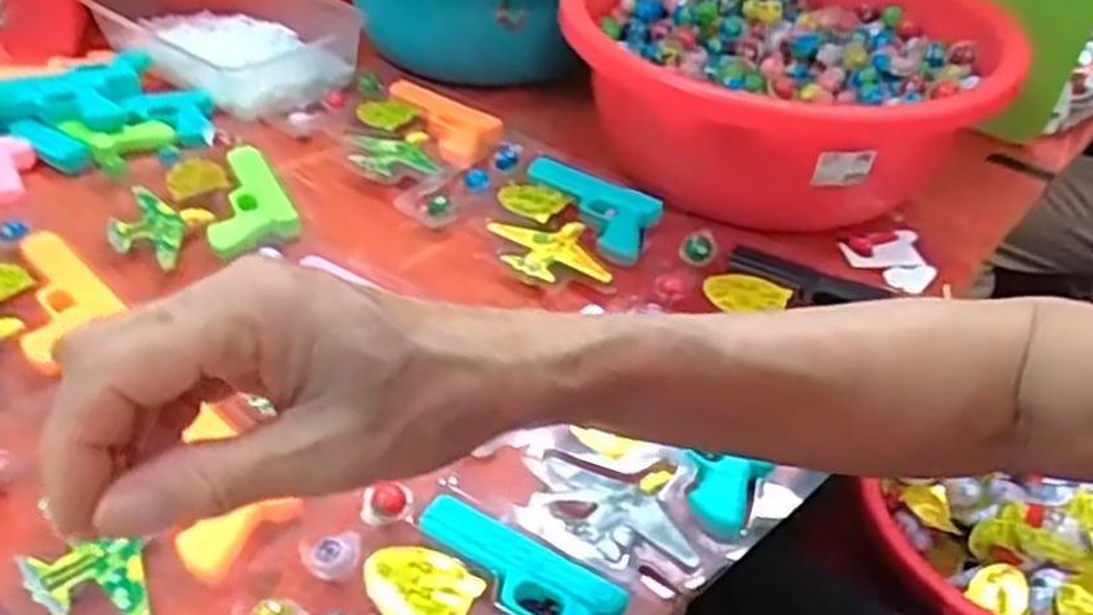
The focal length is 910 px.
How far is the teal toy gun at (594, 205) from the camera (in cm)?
63.8
